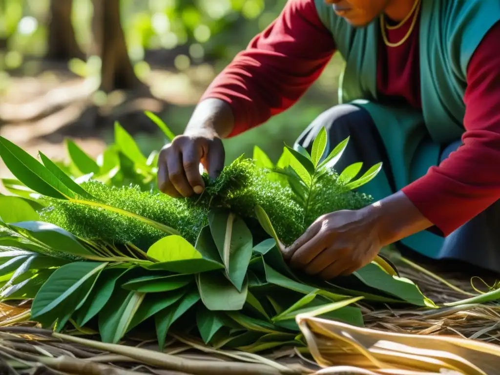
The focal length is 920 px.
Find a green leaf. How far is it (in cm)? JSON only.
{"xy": [52, 237], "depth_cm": 115.1}
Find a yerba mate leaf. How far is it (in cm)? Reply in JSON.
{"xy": [231, 244], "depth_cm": 121.4}
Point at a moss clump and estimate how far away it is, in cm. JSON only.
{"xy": [193, 211], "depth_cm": 127.4}
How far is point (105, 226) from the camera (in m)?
1.22
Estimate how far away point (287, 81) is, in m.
1.60
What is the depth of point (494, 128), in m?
1.22
